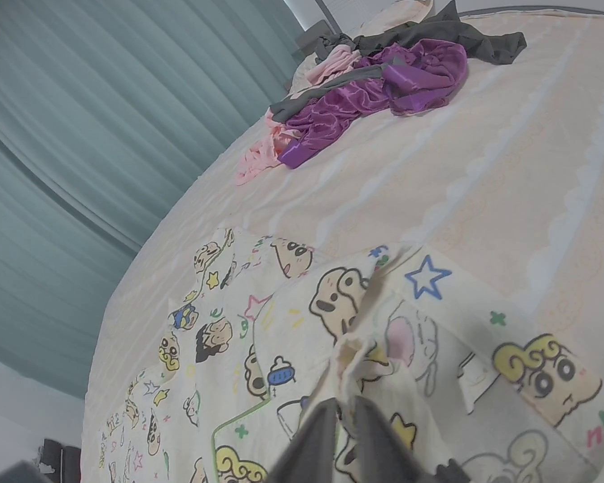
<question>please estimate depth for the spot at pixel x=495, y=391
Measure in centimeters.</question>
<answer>Approximately 6.0 centimeters</answer>
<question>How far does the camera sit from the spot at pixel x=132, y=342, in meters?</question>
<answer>Approximately 0.399 meters</answer>
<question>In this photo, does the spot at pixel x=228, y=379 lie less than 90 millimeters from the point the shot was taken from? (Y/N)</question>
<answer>N</answer>
